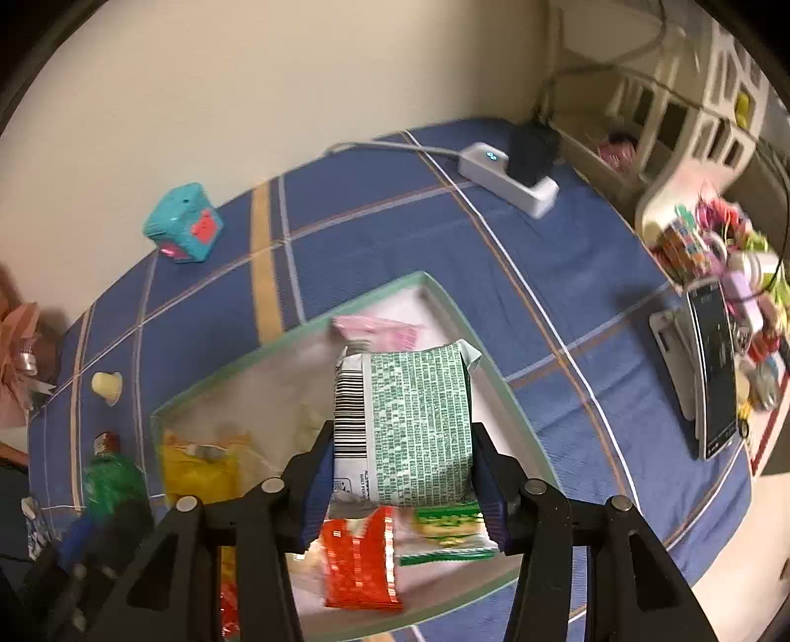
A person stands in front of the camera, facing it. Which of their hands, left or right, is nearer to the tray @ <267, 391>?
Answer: right
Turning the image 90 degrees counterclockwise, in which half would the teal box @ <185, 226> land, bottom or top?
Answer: bottom
